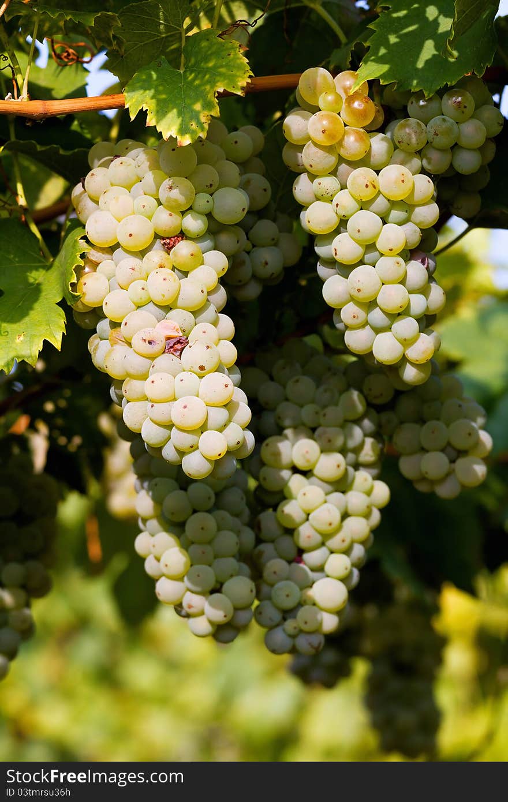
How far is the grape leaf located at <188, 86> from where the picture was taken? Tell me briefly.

The grape leaf located at <188, 86> sits 0.510 m from the camera.

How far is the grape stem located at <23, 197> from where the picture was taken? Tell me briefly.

The grape stem located at <23, 197> sits 0.598 m from the camera.

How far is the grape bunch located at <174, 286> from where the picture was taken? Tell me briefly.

The grape bunch located at <174, 286> sits 0.504 m from the camera.

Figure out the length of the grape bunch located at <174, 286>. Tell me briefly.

Along its longest axis, the grape bunch located at <174, 286> measures 0.141 m.

